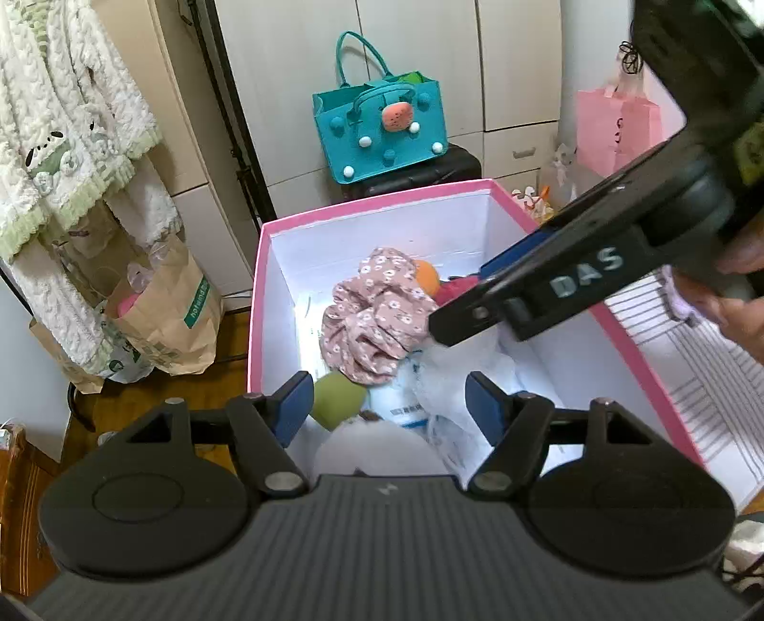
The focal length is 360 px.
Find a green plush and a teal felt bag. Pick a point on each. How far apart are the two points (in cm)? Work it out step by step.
Green plush: at (337, 399), depth ≈ 23.8 cm
Teal felt bag: at (382, 129), depth ≈ 74.5 cm
Offset in the image plane ≈ 44.7 cm
Depth offset = 74.5 − 23.8 = 50.7 cm
Straight-line distance = √(offset in the image plane² + depth offset²) = √(44.7² + 50.7²) = 67.6 cm
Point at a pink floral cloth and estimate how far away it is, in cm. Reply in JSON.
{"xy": [373, 315], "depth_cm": 22.8}
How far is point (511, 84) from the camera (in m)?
0.939
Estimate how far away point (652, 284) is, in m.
0.324
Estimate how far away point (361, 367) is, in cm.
24.1
